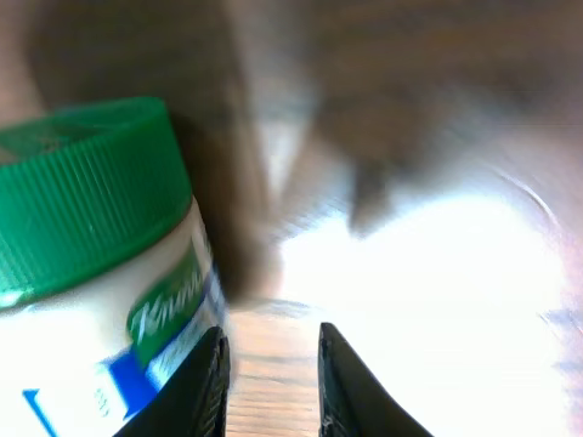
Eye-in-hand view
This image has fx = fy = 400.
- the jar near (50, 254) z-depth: 7.4 cm
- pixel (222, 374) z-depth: 8.6 cm
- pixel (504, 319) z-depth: 11.3 cm
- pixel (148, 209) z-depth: 8.5 cm
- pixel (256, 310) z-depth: 13.7 cm
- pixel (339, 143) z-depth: 10.1 cm
